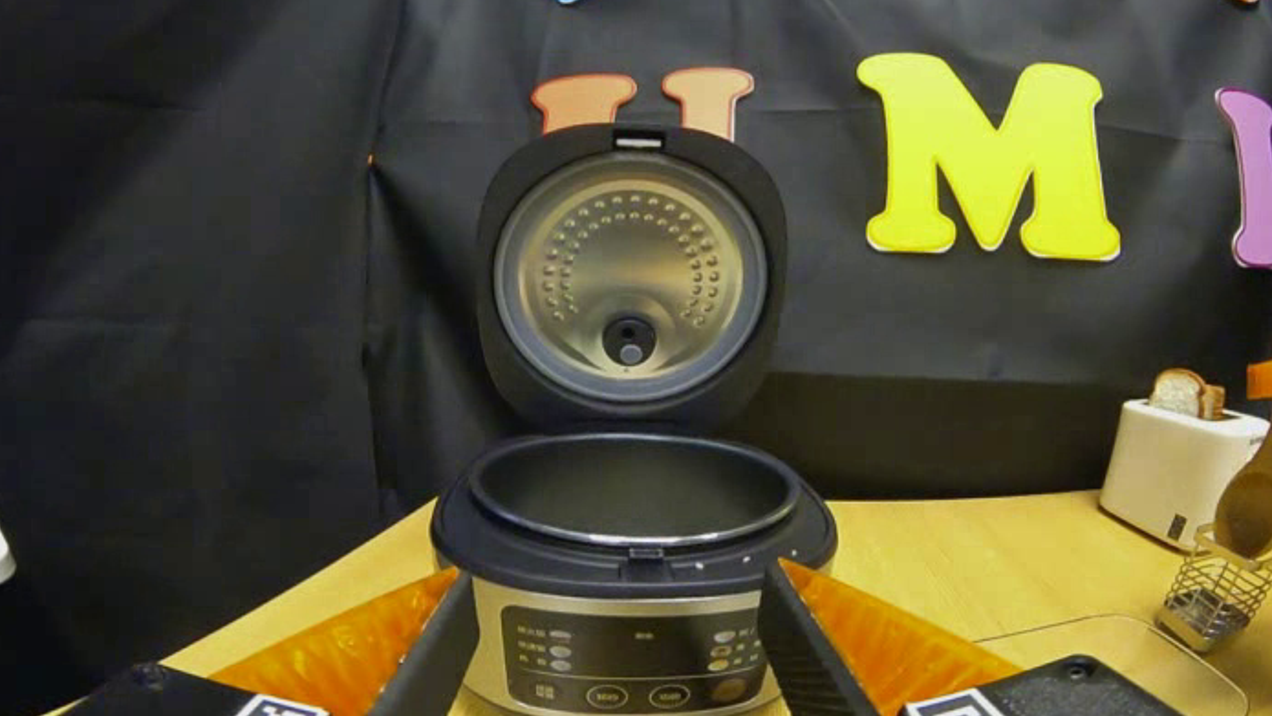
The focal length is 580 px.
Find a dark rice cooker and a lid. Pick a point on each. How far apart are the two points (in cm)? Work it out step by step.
Dark rice cooker: pixel (619, 288), depth ≈ 39.5 cm
Lid: pixel (636, 215), depth ≈ 37.5 cm
Offset in the image plane ≈ 5.5 cm
Depth offset = 39.5 - 37.5 = 2.0 cm
Distance = √(offset in the image plane² + depth offset²) = √(5.5² + 2.0²) = 5.9 cm
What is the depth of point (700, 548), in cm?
22.6
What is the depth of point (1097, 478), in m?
0.560
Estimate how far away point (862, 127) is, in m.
0.618
